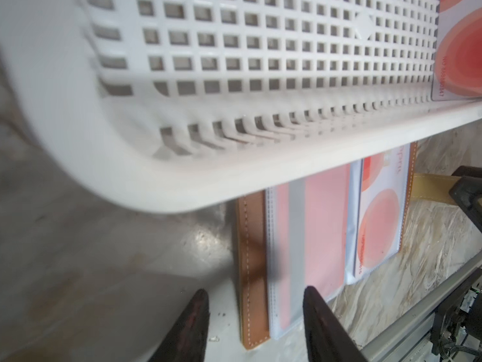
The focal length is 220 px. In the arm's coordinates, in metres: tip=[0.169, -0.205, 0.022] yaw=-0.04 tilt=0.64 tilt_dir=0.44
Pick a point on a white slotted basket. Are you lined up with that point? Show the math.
White slotted basket: at (198, 89)
Going straight down, the gripper lands at: (245, 293)
Offset right in the image ≈ -0.016 m
Offset up in the image ≈ 0.082 m
Image right, in the arm's axes = (cos(yaw), sin(yaw)) = (cos(-0.04), sin(-0.04)) = (0.999, -0.040)
Image up, in the arm's axes = (-sin(yaw), cos(yaw)) = (0.040, 0.999)
Move = offset right * image right + offset up * image up = -0.016 * (0.999, -0.040) + 0.082 * (0.040, 0.999) = (-0.013, 0.083) m
New position = tip + move = (0.169, -0.205) + (-0.013, 0.083) = (0.156, -0.122) m
Distance to move = sqrt((-0.013)^2 + 0.083^2) = 0.084 m
Lined up (within 0.02 m)? 0.084 >= 0.02, so no
